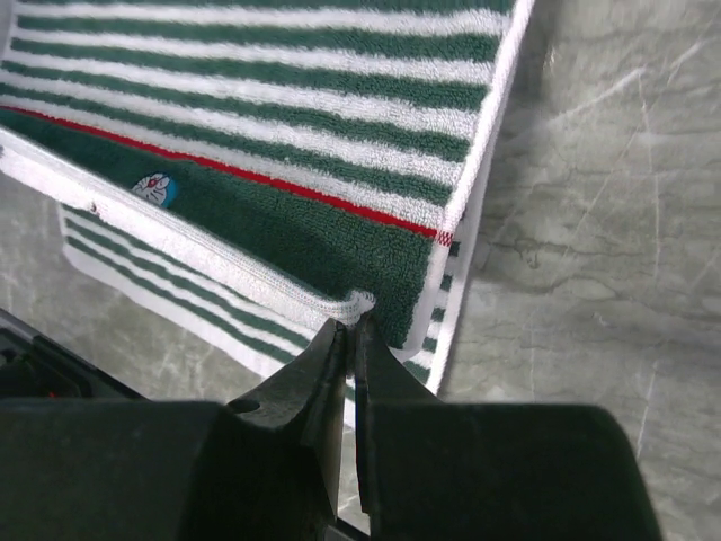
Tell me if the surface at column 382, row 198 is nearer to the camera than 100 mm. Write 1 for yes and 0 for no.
0
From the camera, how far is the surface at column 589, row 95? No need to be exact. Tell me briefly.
Roughly 149 mm.
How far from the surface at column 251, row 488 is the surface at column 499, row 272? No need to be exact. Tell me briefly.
Looks like 156 mm.
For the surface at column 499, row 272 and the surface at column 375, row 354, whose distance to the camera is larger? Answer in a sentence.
The surface at column 499, row 272 sits farther back.
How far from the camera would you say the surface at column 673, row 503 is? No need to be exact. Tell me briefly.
Maybe 170 mm.
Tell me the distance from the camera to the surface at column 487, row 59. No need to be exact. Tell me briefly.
Approximately 151 mm.
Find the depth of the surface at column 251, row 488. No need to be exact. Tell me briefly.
43 mm, roughly.
